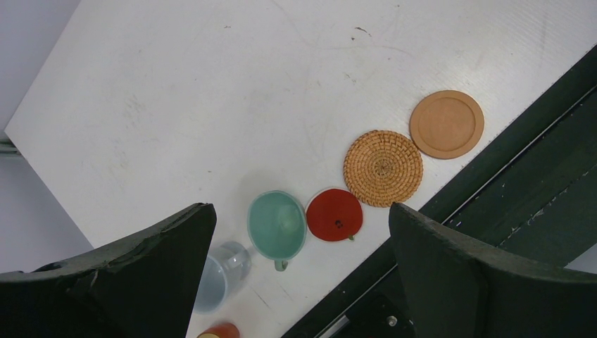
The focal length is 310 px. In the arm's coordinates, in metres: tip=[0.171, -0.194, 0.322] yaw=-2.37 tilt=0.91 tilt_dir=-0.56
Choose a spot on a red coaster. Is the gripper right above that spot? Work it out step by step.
Red coaster: at (334, 215)
Where the gripper would land: (363, 185)
Error right in the image ≈ -0.043 m
Error up in the image ≈ -0.045 m
Image right, in the arm's axes = (cos(yaw), sin(yaw)) = (cos(-2.37), sin(-2.37)) = (-0.717, -0.697)
Image up, in the arm's axes = (-sin(yaw), cos(yaw)) = (0.697, -0.717)
Move = error right × image right + error up × image up = -0.043 × (-0.717, -0.697) + (-0.045) × (0.697, -0.717) = (-0.001, 0.062) m
New position = tip + move = (0.171, -0.194) + (-0.001, 0.062) = (0.170, -0.132) m
Length of the move = √((-0.001)² + 0.062²) = 0.062 m
Lined up (within 0.02 m)? 0.062 ≥ 0.02, so no
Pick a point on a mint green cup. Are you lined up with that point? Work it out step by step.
Mint green cup: at (277, 225)
Where the gripper would land: (363, 185)
Error right in the image ≈ -0.129 m
Error up in the image ≈ -0.064 m
Image right, in the arm's axes = (cos(yaw), sin(yaw)) = (cos(-2.37), sin(-2.37)) = (-0.717, -0.697)
Image up, in the arm's axes = (-sin(yaw), cos(yaw)) = (0.697, -0.717)
Move = error right × image right + error up × image up = -0.129 × (-0.717, -0.697) + (-0.064) × (0.697, -0.717) = (0.048, 0.136) m
New position = tip + move = (0.171, -0.194) + (0.048, 0.136) = (0.219, -0.058) m
Length of the move = √(0.048² + 0.136²) = 0.144 m
Lined up (within 0.02 m)? 0.144 ≥ 0.02, so no
